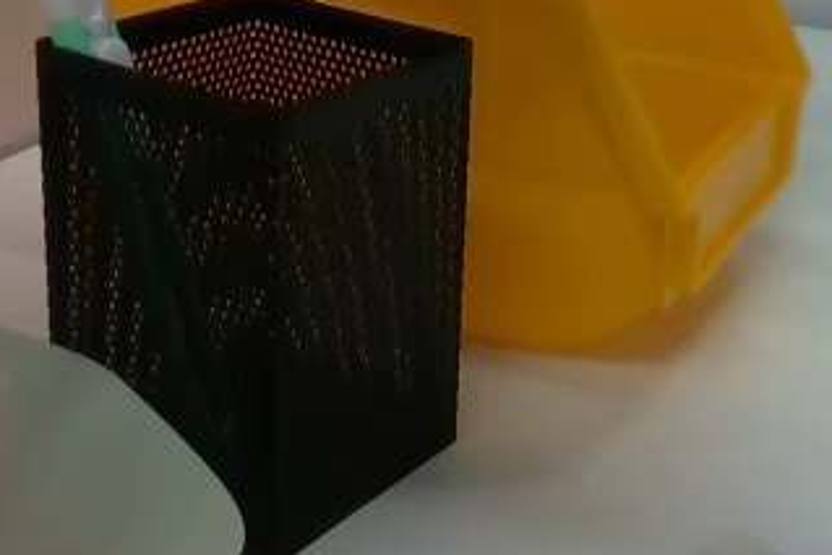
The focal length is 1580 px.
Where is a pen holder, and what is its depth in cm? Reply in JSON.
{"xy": [254, 191], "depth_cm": 32.7}
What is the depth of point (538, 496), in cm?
38.8
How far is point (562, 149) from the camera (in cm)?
42.5
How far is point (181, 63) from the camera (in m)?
0.392
